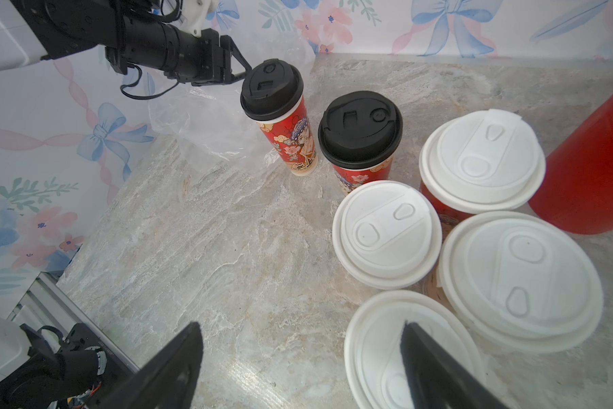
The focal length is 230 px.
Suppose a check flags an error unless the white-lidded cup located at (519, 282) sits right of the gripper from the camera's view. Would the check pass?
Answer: Yes.
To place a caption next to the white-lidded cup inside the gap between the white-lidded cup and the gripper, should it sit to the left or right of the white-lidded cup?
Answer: Left.
